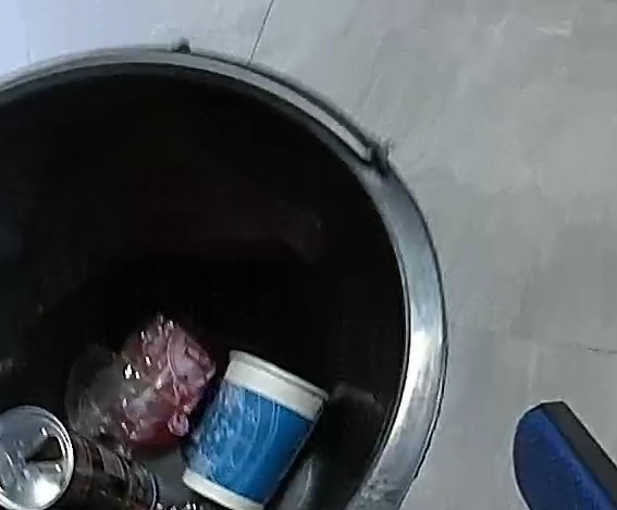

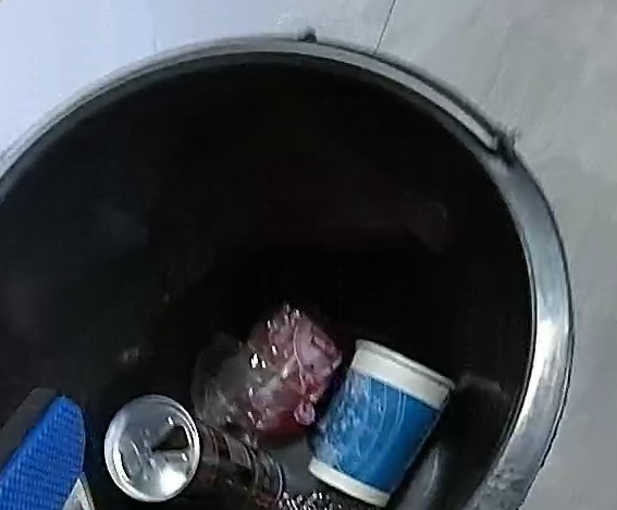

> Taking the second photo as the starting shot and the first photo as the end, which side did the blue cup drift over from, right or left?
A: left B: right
B: right
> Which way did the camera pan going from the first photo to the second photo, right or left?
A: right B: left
B: left
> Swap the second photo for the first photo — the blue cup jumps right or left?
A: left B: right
A: left
